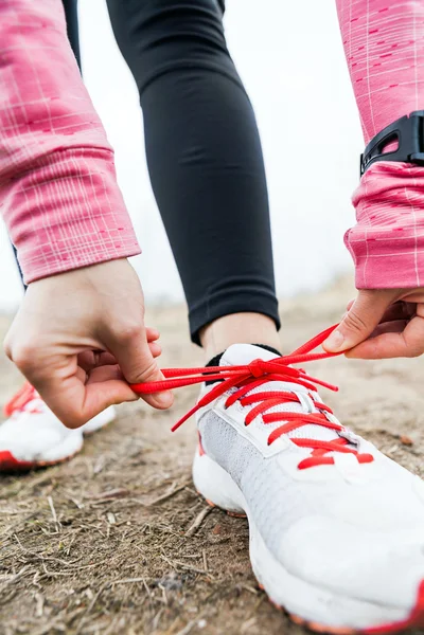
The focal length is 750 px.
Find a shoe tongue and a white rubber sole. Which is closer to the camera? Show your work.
Shoe tongue: at (262, 354), depth ≈ 68.6 cm
White rubber sole: at (290, 585), depth ≈ 52.9 cm
Comparison: 52.9 < 68.6
Closer to the camera: white rubber sole
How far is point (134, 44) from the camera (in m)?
0.792
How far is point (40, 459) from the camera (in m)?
0.904
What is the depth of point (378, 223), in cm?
60.9
